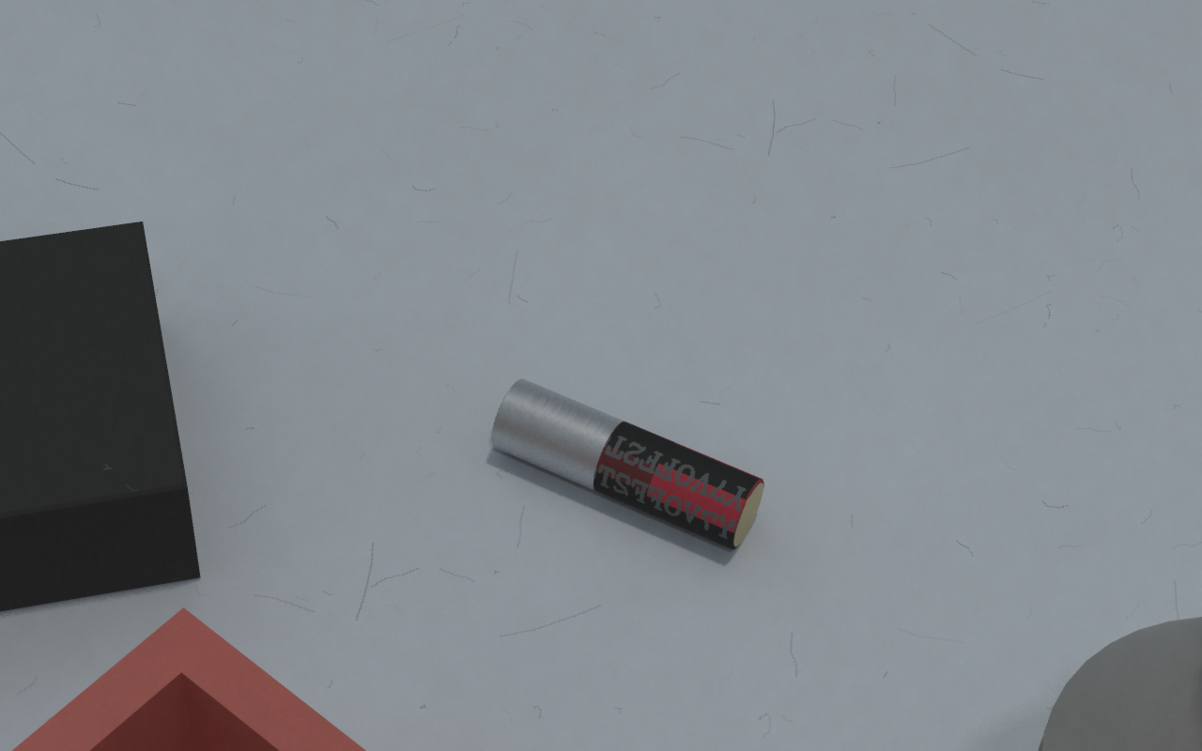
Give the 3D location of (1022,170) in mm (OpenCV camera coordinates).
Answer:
(117, -57, 660)

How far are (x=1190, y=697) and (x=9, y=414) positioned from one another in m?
0.29

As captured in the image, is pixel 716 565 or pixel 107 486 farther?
pixel 716 565

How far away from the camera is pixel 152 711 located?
45.0 centimetres

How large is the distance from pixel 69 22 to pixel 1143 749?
42.2 cm

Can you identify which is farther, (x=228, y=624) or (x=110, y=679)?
(x=228, y=624)

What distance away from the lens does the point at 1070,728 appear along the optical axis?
392 millimetres

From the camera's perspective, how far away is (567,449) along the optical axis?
569mm

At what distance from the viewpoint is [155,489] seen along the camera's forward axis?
20.86 inches

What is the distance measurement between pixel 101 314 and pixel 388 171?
11.3cm

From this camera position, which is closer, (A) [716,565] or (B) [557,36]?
(A) [716,565]

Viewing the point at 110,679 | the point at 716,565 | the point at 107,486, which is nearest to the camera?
the point at 110,679

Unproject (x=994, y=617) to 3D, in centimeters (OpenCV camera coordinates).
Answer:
(9.3, 5.7, 56.0)

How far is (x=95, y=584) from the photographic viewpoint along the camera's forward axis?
549mm

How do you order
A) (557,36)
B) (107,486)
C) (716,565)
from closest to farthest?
(107,486), (716,565), (557,36)

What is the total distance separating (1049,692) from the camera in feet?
1.79

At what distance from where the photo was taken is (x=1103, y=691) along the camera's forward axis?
391 mm

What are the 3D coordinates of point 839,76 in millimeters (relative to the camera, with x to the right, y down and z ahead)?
(68, -86, 682)

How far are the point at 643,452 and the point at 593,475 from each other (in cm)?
1.3

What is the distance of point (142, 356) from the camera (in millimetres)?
555

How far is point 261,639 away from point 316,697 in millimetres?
21

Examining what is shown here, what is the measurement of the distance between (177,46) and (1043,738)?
1.233 feet

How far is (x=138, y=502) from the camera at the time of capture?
531 mm
